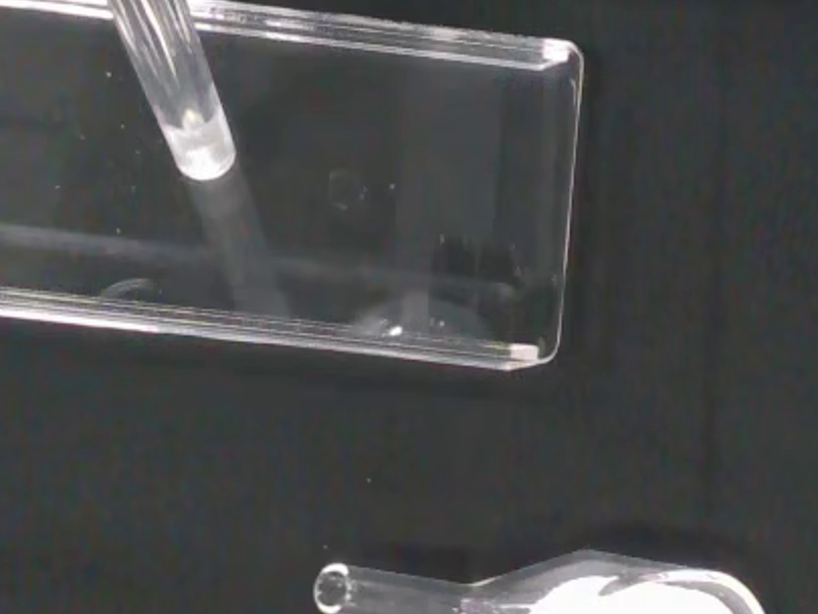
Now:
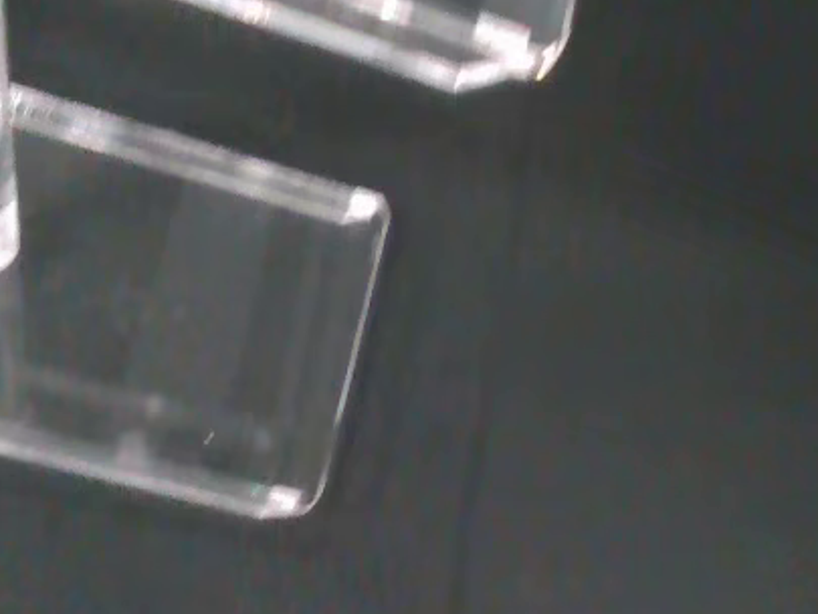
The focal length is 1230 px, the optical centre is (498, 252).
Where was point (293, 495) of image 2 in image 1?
[534, 350]
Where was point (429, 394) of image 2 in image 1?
[653, 232]
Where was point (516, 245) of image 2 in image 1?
[724, 63]
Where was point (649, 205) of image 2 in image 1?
out of view
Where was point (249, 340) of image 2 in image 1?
[466, 205]
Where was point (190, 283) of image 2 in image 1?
[401, 158]
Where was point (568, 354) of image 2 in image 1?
[795, 169]
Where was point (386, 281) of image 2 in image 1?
[593, 124]
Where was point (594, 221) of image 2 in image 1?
[807, 22]
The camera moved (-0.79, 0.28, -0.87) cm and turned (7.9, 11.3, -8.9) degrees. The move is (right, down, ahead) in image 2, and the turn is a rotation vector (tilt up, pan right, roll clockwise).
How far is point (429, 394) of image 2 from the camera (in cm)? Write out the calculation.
In image 1: (653, 232)
Lens distortion: small
Corrected for the turn = (653, 232) rotated by (-7.9, -11.3, 8.9) degrees = (398, 407)
Parallax in x = 398 − 429 = -31 px
Pixels from centre = 398 − 498 = -100 px
Depth = (focal length × move right − pixels from centre × move ahead) / parallax = (1230 × (-0.79) − (-100) × (-0.87)) / (-31) = (-971.7 − 87) / (-31) = -1058.7 / (-31) = 34.2 cm
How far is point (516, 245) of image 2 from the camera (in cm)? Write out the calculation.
In image 1: (724, 63)
Lens distortion: small
Corrected for the turn = (724, 63) rotated by (-7.9, -11.3, 8.9) degrees = (491, 253)
Parallax in x = 491 − 516 = -25 px
Pixels from centre = 491 − 498 = -7 px
Depth = (focal length × move right − pixels from centre × move ahead) / parallax = (1230 × (-0.79) − (-7) × (-0.87)) / (-25) = (-971.7 − 6.09) / (-25) = -977.79 / (-25) = 39.1 cm
